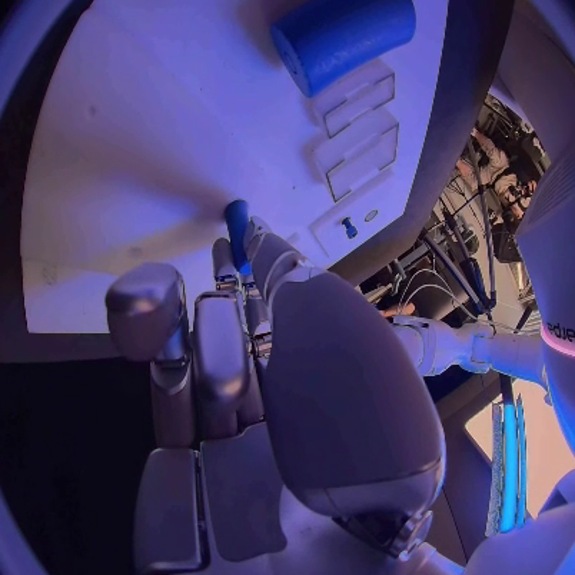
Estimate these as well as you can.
[request] Determine whether the surface at x=469, y=332 is positioned farther from the camera than the surface at x=303, y=192. Write 1 for yes and 0 for no.
[reply] 1
[request] Check whether the surface at x=311, y=139 lies at a greater depth than the surface at x=338, y=218. Write 1 for yes and 0 for no.
[reply] 0
[request] Determine whether the surface at x=356, y=122 is positioned at a distance of less than 80 millimetres from the camera. Write 1 for yes and 0 for no.
[reply] 0
[request] Distance from the surface at x=356, y=122 to the surface at x=338, y=218? (Unit: mm) Number only.
[reply] 112
[request] Is the surface at x=188, y=223 less than 62 millimetres out from the lens? Write 1 for yes and 0 for no.
[reply] 0
[request] Depth reading at the surface at x=138, y=242? (Unit: mm) Number only.
[reply] 112
